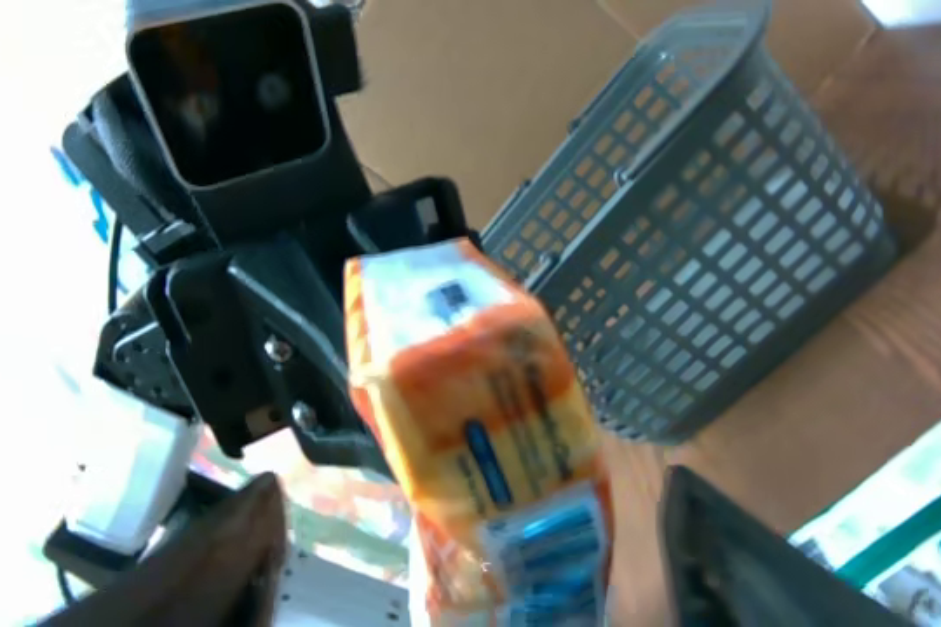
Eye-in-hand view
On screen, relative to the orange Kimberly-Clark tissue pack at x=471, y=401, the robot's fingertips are lower.
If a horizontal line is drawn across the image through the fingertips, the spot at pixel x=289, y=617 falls below it.
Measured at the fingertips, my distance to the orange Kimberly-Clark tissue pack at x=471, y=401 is 40 mm.
